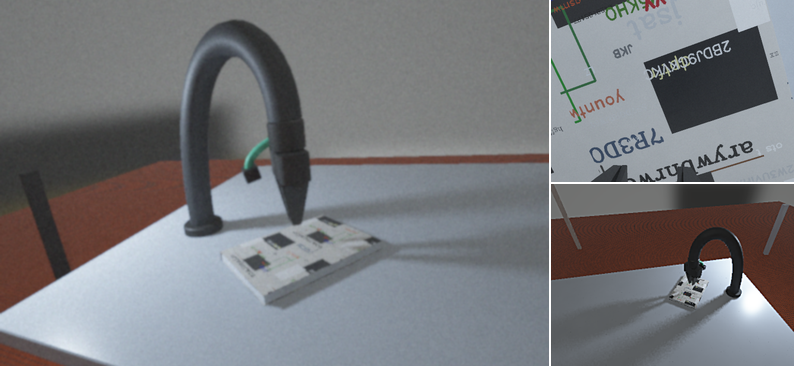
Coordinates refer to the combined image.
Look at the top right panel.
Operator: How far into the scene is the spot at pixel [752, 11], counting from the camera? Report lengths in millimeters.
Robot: about 122 mm
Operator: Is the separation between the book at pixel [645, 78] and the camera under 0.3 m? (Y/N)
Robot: Y
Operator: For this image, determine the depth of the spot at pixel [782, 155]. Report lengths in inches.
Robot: about 5.6 in
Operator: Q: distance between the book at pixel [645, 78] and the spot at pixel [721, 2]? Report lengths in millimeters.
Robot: about 55 mm
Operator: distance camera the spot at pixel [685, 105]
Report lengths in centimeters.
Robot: about 13.7 cm
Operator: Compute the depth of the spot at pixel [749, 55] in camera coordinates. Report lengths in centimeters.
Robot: about 12.8 cm
